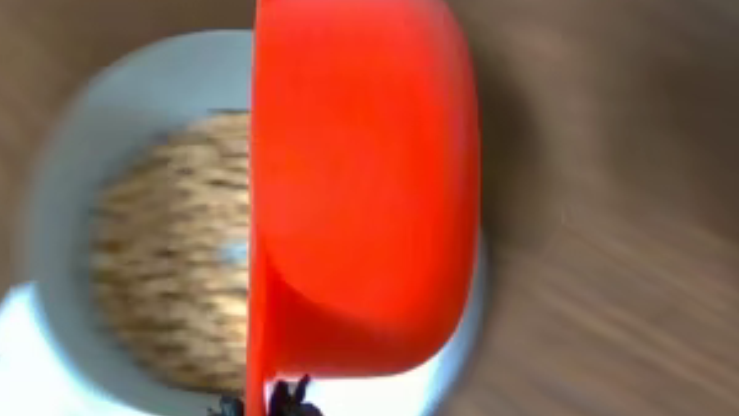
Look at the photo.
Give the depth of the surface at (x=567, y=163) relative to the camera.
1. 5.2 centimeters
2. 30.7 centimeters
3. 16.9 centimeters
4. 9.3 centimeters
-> 2. 30.7 centimeters
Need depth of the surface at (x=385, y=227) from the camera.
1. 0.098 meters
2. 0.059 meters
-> 1. 0.098 meters
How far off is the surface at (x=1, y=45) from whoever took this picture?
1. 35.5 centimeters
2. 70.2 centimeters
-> 1. 35.5 centimeters
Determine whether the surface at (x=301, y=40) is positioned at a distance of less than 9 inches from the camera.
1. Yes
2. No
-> 1. Yes
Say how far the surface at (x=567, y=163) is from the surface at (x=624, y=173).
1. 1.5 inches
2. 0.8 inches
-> 2. 0.8 inches
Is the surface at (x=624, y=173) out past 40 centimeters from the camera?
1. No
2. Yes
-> 1. No
